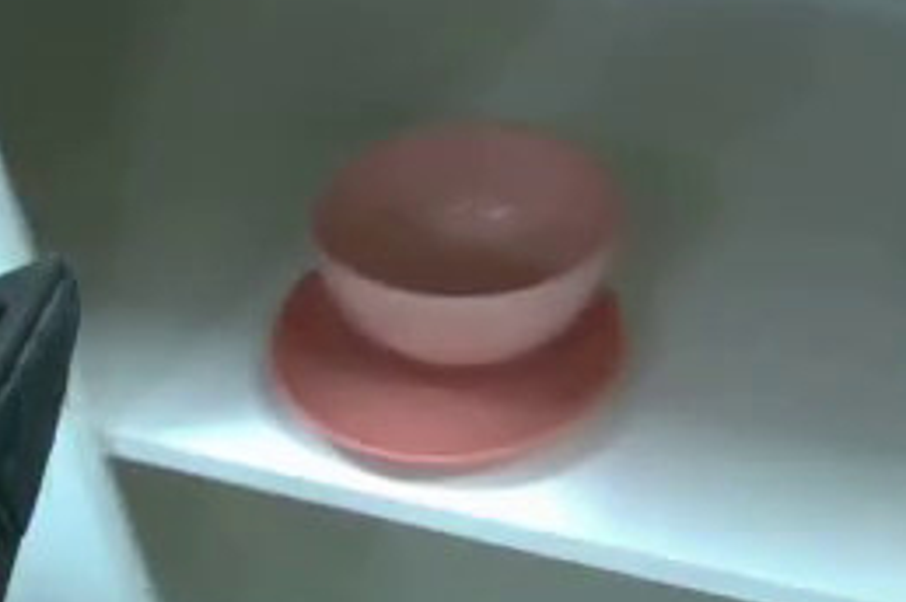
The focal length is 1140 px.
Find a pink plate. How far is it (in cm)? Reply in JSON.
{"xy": [400, 411], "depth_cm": 49.3}
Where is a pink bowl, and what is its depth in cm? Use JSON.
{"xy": [463, 218], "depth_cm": 55.3}
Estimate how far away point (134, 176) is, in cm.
64.8
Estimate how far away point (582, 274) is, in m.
0.464
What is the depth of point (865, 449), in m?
0.471
